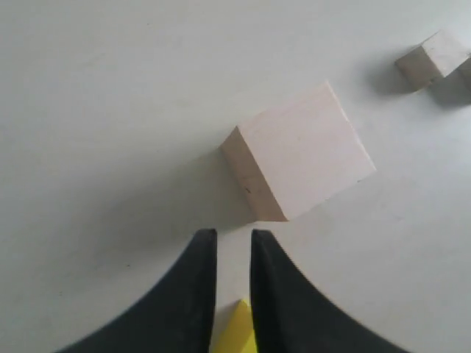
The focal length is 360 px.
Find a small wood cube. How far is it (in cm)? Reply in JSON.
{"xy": [296, 154], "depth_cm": 25.8}
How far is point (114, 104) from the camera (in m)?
0.315
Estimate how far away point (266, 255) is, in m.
0.096
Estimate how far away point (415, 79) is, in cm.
37.1
